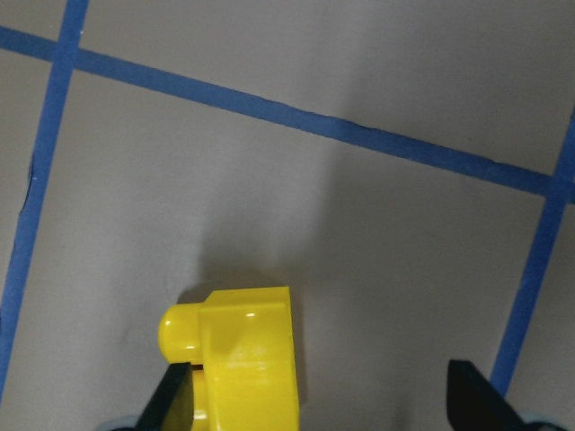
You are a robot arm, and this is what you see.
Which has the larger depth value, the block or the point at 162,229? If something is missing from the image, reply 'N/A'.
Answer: The point at 162,229
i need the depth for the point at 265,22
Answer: Approx. 188 mm
